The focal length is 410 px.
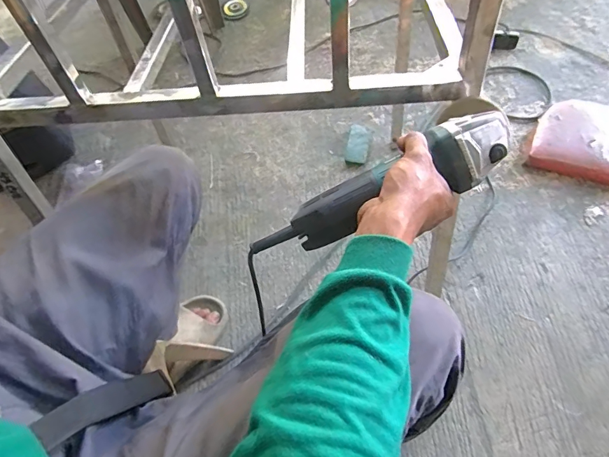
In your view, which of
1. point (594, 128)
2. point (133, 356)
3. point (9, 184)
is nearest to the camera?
point (133, 356)

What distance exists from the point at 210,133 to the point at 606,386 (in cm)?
115.8

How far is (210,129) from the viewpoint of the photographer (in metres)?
1.225

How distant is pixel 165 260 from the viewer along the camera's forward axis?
55.8 centimetres

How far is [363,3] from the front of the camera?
4.640 ft

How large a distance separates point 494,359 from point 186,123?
1.024 meters

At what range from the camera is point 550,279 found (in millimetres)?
937

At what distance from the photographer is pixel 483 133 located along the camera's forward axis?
1.396ft

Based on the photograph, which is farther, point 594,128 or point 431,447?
point 594,128

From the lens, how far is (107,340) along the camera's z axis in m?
0.476

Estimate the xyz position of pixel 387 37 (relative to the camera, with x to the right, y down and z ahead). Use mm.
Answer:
(277, -631, 1351)

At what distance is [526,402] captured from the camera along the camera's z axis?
0.843 meters

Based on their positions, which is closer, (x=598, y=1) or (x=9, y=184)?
(x=9, y=184)

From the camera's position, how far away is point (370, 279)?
1.089 feet

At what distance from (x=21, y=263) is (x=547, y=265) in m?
1.011

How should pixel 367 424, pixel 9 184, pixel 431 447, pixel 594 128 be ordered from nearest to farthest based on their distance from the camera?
pixel 367 424 → pixel 9 184 → pixel 431 447 → pixel 594 128

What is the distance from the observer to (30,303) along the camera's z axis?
1.471 feet

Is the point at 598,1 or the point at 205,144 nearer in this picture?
the point at 205,144

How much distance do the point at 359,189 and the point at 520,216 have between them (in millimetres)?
763

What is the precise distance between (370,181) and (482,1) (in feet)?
0.700

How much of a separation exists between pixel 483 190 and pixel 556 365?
1.458 ft

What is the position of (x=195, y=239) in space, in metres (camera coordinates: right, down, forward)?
(-0.277, 0.028, 1.071)

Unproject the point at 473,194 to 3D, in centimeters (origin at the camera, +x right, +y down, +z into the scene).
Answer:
(43.8, -8.8, 104.8)
